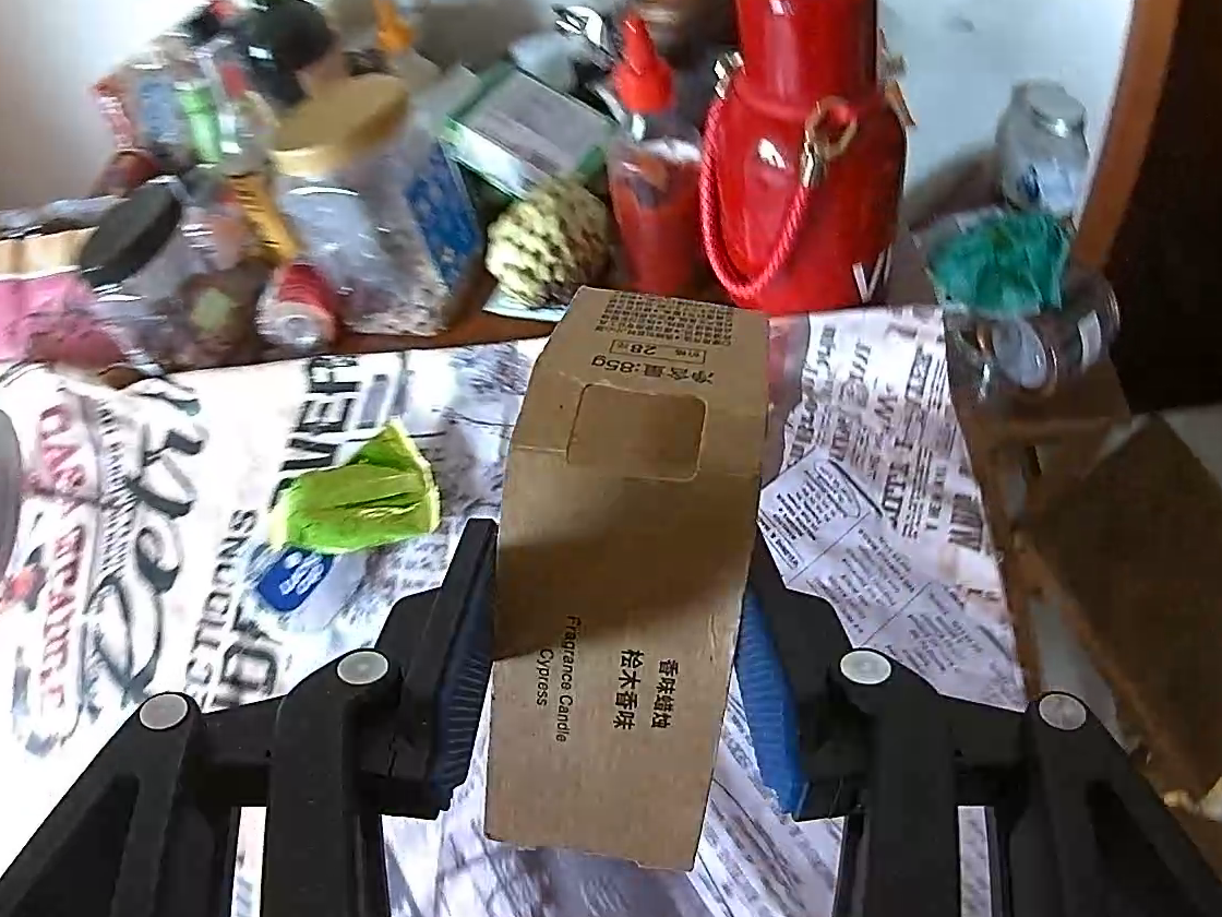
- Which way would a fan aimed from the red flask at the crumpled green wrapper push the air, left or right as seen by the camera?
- left
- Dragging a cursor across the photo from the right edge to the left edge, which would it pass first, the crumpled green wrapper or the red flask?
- the red flask
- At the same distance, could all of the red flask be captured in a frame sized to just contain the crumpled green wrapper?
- no
